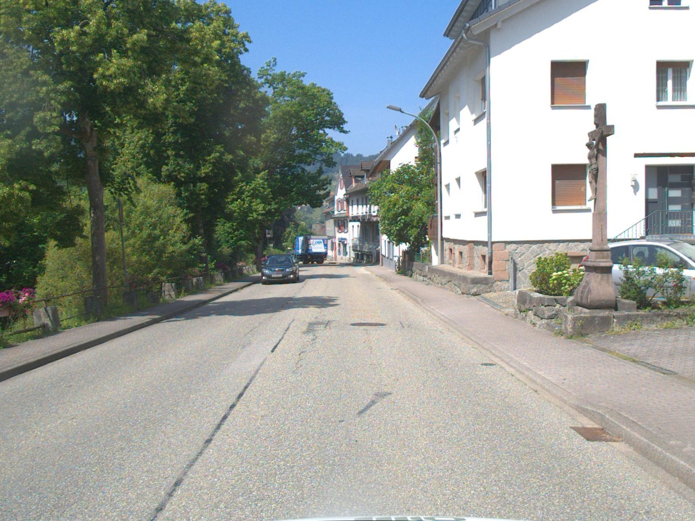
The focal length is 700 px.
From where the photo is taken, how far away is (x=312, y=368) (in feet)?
31.5

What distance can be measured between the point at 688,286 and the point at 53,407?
1215 centimetres

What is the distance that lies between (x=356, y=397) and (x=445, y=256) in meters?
23.8

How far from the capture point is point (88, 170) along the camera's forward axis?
59.3ft

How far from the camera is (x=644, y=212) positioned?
21098 mm

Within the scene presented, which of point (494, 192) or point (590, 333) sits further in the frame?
point (494, 192)

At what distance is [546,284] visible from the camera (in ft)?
47.8

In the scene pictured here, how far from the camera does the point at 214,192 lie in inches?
1416

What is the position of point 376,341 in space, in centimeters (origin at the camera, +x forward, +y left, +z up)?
(1266, -52, -139)

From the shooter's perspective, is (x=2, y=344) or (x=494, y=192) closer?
(x=2, y=344)

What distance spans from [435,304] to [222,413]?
46.0ft

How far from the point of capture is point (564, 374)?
8.76 m

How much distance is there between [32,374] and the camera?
10123mm

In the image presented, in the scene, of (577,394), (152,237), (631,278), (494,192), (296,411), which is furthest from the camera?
(152,237)

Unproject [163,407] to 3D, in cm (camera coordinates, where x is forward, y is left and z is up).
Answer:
(738, 192, -146)

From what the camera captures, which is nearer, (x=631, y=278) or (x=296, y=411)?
(x=296, y=411)

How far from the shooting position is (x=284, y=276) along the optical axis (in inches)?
1411

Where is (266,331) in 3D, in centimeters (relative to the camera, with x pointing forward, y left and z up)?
(1439, 164, -137)

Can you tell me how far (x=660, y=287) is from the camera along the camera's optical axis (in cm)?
1226

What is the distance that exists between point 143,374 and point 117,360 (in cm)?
166

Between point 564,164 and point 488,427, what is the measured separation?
16.3m

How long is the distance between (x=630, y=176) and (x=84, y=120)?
50.3 ft

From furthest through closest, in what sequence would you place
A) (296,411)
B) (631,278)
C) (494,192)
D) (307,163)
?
(307,163) → (494,192) → (631,278) → (296,411)
